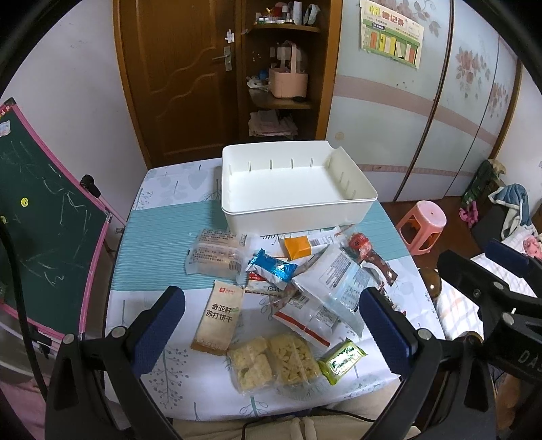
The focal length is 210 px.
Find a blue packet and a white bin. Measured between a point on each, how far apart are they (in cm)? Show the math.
Blue packet: at (273, 269), depth ~ 34.1 cm
White bin: at (294, 185), depth ~ 53.9 cm
Difference in the image plane ~ 19.1 cm
Depth difference = 53.9 - 34.1 = 19.8 cm
Total distance = sqrt(difference in the image plane**2 + depth difference**2) = sqrt(19.1**2 + 19.8**2) = 27.5 cm
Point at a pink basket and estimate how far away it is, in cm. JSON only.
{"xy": [285, 84], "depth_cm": 87.9}
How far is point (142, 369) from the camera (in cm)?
5.7
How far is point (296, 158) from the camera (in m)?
0.563
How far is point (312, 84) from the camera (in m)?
0.839
